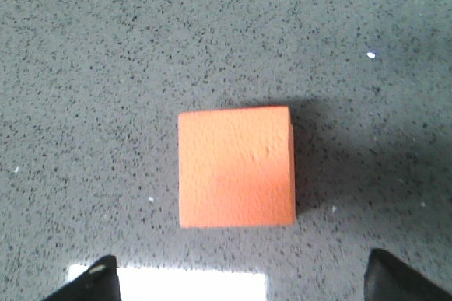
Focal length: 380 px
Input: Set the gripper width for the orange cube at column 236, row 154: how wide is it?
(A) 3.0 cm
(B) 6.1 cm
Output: (B) 6.1 cm
